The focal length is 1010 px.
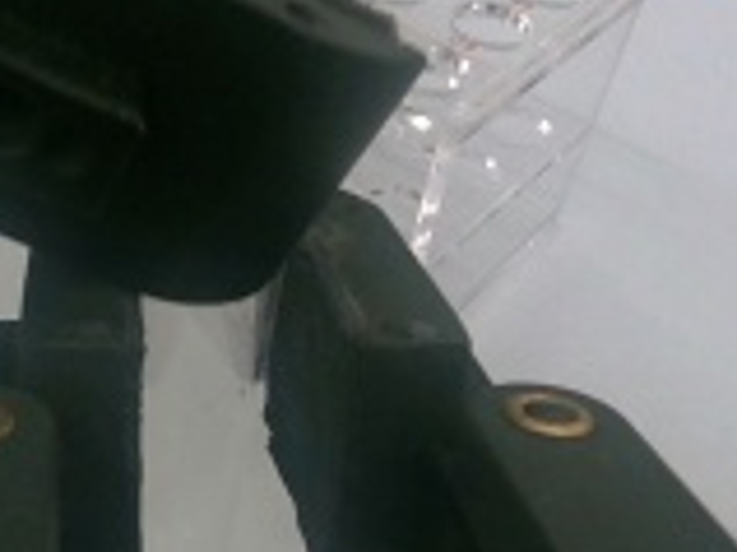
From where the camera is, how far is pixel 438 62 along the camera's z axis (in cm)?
21.3

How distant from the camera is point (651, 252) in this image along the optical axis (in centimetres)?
29.3

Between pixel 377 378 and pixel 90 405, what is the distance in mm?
25

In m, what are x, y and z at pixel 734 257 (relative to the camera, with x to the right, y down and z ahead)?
(0.094, -0.005, 0.297)

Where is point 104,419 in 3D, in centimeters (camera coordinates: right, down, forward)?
(-2.3, 1.3, 8.6)

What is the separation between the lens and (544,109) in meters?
0.264

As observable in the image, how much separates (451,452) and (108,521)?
0.102 ft

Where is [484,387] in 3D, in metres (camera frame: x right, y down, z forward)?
(0.009, 0.010, 0.093)

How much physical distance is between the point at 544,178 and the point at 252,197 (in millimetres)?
216

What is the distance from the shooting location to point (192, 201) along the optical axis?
60 mm

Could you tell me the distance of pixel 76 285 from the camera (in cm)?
9.4

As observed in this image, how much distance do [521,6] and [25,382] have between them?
17.4 cm

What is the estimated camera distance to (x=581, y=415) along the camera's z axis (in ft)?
0.298

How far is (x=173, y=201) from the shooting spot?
5.9 cm

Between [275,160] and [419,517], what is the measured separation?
0.047 m

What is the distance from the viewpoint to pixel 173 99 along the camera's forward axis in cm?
5.8

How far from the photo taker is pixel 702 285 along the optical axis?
286 mm

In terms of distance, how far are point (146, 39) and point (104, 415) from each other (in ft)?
0.131
